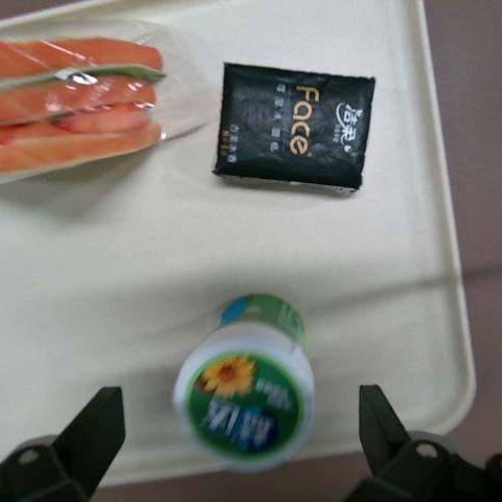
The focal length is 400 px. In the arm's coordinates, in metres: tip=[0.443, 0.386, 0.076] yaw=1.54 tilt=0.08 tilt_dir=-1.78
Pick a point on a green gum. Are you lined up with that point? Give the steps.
Green gum: pixel (246, 392)
Going straight down, the gripper lands at: (244, 390)
Offset right in the image ≈ 0.001 m
Offset up in the image ≈ 0.001 m
Image right, in the arm's axes = (cos(yaw), sin(yaw)) = (cos(1.54), sin(1.54)) = (0.031, 1.000)
Image up, in the arm's axes = (-sin(yaw), cos(yaw)) = (-1.000, 0.031)
Move = offset right × image right + offset up × image up = 0.001 × (0.031, 1.000) + 0.001 × (-1.000, 0.031) = (-0.001, 0.001) m
Goal = tip + move = (0.443, 0.386) + (-0.001, 0.001) = (0.442, 0.387) m
Length of the move = √((-0.001)² + 0.001²) = 0.001 m
Lined up (within 0.02 m)? 0.001 < 0.02, so yes
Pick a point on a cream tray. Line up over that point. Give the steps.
Cream tray: pixel (89, 272)
Going straight down, the gripper lands at: (244, 390)
Offset right in the image ≈ -0.102 m
Offset up in the image ≈ 0.034 m
Image right, in the arm's axes = (cos(yaw), sin(yaw)) = (cos(1.54), sin(1.54)) = (0.031, 1.000)
Image up, in the arm's axes = (-sin(yaw), cos(yaw)) = (-1.000, 0.031)
Move = offset right × image right + offset up × image up = -0.102 × (0.031, 1.000) + 0.034 × (-1.000, 0.031) = (-0.037, -0.101) m
Goal = tip + move = (0.443, 0.386) + (-0.037, -0.101) = (0.406, 0.285) m
Length of the move = √((-0.037)² + (-0.101)²) = 0.108 m
Lined up before the move (within 0.02 m)? 0.108 ≥ 0.02, so no
